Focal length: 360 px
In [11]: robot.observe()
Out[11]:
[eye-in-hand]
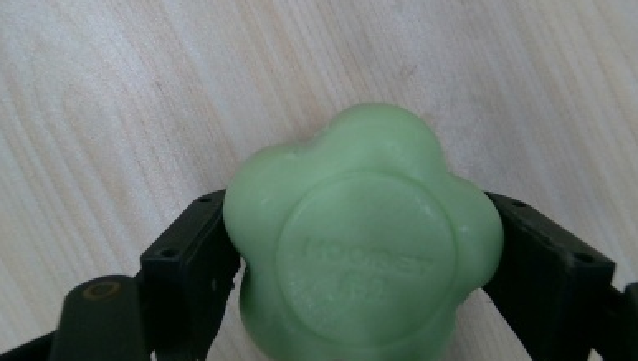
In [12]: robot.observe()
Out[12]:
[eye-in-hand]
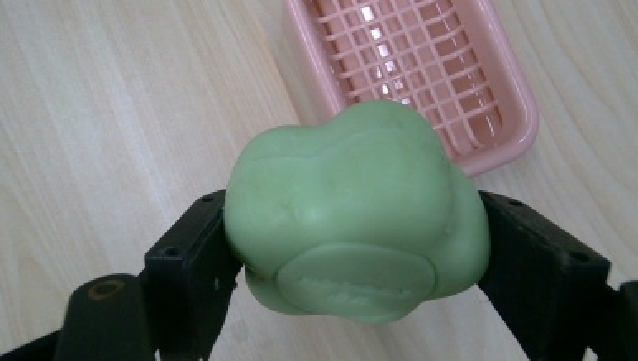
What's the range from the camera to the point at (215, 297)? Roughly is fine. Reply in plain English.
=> The depth is 77 mm.
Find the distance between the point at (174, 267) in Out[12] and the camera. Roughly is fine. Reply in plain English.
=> Somewhere near 65 mm.
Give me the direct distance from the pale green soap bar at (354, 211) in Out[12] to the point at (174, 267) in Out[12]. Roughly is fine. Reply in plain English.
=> Approximately 34 mm.
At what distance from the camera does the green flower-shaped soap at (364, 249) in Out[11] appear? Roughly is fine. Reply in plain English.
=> The depth is 62 mm.
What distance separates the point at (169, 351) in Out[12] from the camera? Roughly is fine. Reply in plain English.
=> Around 70 mm.
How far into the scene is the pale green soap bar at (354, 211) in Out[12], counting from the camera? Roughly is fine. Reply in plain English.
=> 66 mm from the camera.
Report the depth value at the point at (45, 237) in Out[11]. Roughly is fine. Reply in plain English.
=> 107 mm, roughly.
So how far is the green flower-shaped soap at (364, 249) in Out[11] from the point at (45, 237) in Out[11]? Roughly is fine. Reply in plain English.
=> Estimated: 101 mm.
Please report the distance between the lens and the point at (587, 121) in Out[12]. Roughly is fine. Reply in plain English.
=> Maybe 187 mm.
